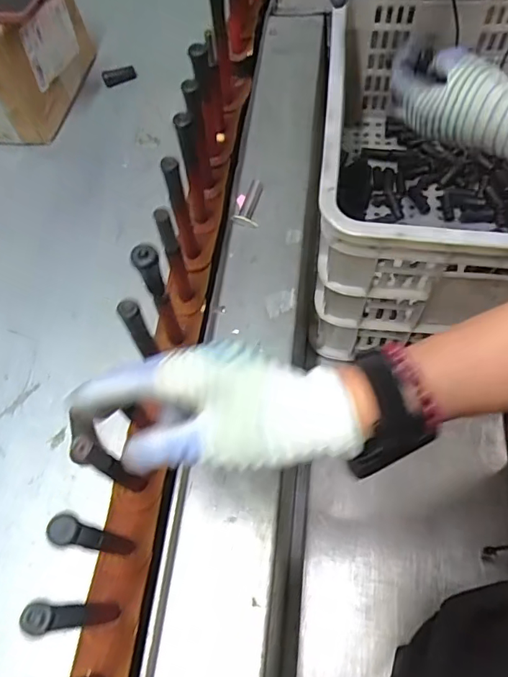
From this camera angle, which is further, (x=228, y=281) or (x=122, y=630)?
(x=228, y=281)

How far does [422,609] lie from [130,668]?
1.130 ft

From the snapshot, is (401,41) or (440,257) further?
(401,41)

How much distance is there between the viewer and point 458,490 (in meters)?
0.656

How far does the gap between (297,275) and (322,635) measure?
1.345ft

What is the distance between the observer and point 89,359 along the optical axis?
53.8 cm

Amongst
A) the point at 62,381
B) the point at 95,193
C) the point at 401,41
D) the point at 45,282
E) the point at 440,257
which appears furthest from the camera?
the point at 401,41

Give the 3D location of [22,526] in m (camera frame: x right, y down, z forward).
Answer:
(-0.215, 0.174, 0.460)

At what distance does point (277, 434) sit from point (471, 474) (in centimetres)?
46.6

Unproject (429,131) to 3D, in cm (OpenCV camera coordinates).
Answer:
(17.0, -20.0, 47.9)

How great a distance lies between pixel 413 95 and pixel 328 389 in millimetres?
319

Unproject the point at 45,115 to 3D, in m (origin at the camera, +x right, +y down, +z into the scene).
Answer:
(-0.290, -0.311, 0.689)

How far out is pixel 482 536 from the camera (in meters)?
0.618

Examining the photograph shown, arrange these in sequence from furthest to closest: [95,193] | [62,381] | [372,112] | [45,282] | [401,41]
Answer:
[372,112]
[401,41]
[95,193]
[45,282]
[62,381]

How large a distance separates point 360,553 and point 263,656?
0.771 ft

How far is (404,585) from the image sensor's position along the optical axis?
22.85 inches

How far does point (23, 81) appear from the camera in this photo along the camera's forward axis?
0.649 metres

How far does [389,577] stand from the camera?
585 millimetres

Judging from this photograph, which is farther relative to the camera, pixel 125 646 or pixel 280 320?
pixel 280 320

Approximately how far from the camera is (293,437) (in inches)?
12.07

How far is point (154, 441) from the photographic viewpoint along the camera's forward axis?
12.41 inches

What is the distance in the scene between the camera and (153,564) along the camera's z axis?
43.2 cm

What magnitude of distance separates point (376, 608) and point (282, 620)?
0.108 meters
